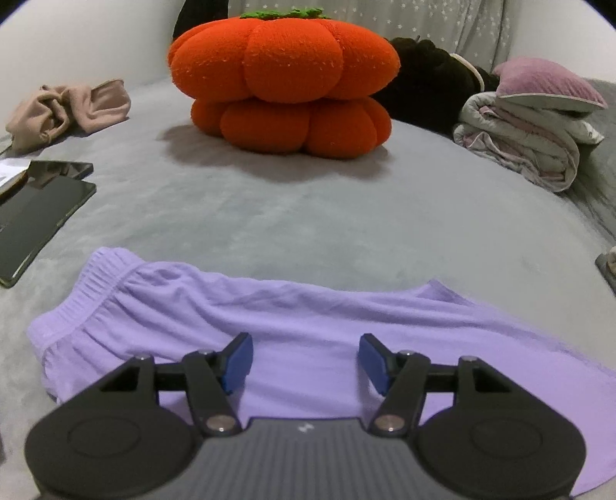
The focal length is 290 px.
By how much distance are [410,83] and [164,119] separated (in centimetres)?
78.0

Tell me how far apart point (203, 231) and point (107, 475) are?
227 millimetres

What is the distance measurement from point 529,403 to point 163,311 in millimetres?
166

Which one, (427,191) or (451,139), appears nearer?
(427,191)

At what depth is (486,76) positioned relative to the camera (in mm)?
750

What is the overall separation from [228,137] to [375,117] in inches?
10.02

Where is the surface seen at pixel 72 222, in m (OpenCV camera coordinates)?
(-0.240, -0.049, 0.220)

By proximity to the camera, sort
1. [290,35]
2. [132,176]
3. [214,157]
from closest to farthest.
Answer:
1. [290,35]
2. [132,176]
3. [214,157]

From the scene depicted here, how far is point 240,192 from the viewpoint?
0.303m

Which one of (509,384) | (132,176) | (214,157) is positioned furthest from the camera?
(214,157)

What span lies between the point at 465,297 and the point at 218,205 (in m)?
0.255

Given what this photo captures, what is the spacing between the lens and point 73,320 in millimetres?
113

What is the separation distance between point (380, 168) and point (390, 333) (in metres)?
0.341

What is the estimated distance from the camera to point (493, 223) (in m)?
0.379

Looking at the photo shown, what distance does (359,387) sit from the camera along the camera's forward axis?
15.1 centimetres

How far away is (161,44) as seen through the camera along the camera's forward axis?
5.170 ft

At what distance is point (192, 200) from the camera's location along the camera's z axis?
0.276 m

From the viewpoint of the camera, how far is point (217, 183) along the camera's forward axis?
0.310 m

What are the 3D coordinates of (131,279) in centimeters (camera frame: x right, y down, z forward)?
(-9.9, 0.5, 14.1)

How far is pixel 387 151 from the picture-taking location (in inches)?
20.85

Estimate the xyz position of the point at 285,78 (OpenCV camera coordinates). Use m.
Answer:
(-0.024, -0.227, 0.284)

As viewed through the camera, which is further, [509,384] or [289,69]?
[289,69]

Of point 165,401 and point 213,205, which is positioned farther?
point 213,205
